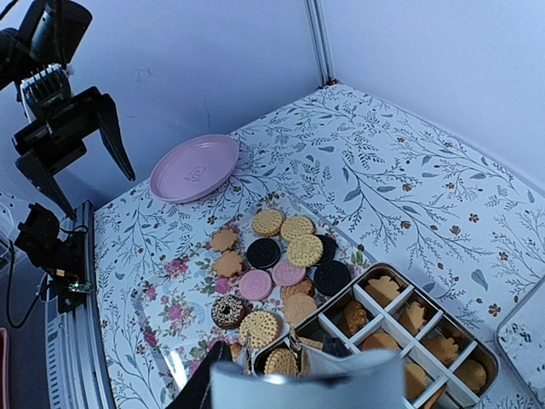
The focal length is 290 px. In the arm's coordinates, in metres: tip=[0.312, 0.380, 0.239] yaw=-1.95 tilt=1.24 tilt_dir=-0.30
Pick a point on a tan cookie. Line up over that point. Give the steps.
Tan cookie: pixel (305, 249)
Spot straight below the gripper: (329, 403)
Offset right in the image ≈ -0.009 m
Offset up in the image ≈ 0.189 m
Image right, in the arm's axes = (cos(yaw), sin(yaw)) = (cos(-1.95), sin(-1.95)) = (-0.370, -0.929)
Image up, in the arm's axes = (-sin(yaw), cos(yaw)) = (0.929, -0.370)
Move = offset right × image right + offset up × image up = -0.009 × (-0.370, -0.929) + 0.189 × (0.929, -0.370) = (0.179, -0.062) m
Goal = tip + move = (0.312, 0.380) + (0.179, -0.062) = (0.491, 0.318) m
Length of the move = √(0.179² + (-0.062)²) = 0.189 m
Lined up to begin with (within 0.02 m)? 0.189 ≥ 0.02, so no
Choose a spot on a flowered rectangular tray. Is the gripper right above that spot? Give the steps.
Flowered rectangular tray: pixel (173, 302)
Spot straight below the gripper: (329, 403)
Offset right in the image ≈ -0.204 m
Offset up in the image ≈ 0.144 m
Image right, in the arm's axes = (cos(yaw), sin(yaw)) = (cos(-1.95), sin(-1.95)) = (-0.370, -0.929)
Image up, in the arm's axes = (-sin(yaw), cos(yaw)) = (0.929, -0.370)
Move = offset right × image right + offset up × image up = -0.204 × (-0.370, -0.929) + 0.144 × (0.929, -0.370) = (0.209, 0.136) m
Goal = tip + move = (0.312, 0.380) + (0.209, 0.136) = (0.521, 0.516) m
Length of the move = √(0.209² + 0.136²) = 0.249 m
Lined up (within 0.02 m)? 0.249 ≥ 0.02, so no
